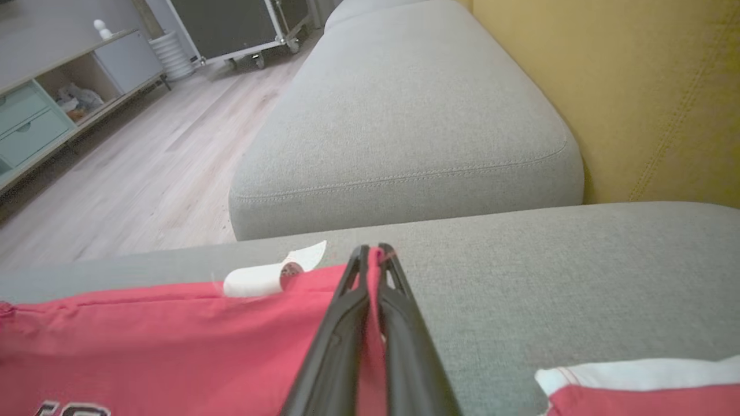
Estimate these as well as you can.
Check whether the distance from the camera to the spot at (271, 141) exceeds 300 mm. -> Yes.
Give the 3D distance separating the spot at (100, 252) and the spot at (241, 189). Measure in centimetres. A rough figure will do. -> 97
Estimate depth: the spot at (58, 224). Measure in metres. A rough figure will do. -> 1.24
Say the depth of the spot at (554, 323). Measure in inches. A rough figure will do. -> 7
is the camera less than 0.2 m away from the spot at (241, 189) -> No.
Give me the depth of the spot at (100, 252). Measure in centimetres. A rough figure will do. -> 101
